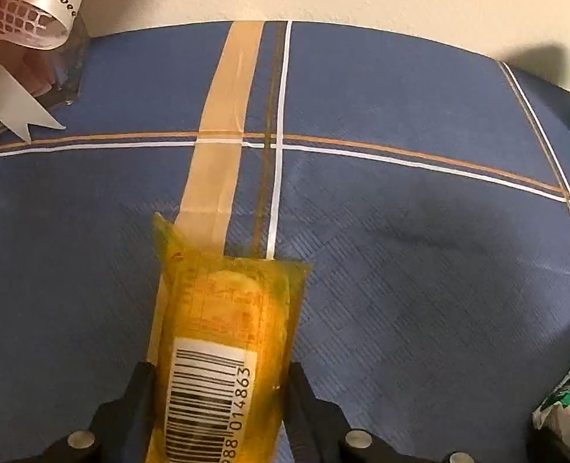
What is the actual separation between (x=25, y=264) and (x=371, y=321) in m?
0.172

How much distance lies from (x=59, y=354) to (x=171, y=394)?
8.1 centimetres

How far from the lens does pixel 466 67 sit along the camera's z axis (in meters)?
0.246

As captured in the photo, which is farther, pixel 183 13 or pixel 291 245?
pixel 183 13

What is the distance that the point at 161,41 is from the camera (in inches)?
9.85

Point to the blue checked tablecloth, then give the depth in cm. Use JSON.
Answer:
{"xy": [421, 242], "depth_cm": 16.2}

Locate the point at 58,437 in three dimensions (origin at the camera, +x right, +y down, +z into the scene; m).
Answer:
(-0.093, 0.086, 0.111)

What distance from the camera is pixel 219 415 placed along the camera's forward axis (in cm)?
8.9

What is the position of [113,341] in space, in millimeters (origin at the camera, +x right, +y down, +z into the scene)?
(-72, 46, 135)

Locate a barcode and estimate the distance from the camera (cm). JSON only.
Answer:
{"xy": [223, 376], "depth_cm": 9.1}

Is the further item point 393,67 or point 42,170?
point 393,67

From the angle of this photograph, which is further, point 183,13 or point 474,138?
point 183,13

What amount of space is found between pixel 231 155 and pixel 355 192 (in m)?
0.066

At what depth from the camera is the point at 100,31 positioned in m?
0.261

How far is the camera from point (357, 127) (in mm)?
197

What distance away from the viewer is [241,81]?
21.7 cm

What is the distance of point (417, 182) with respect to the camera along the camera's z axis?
0.179 metres

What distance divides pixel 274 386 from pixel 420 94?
0.678ft

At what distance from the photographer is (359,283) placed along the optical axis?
0.497 ft
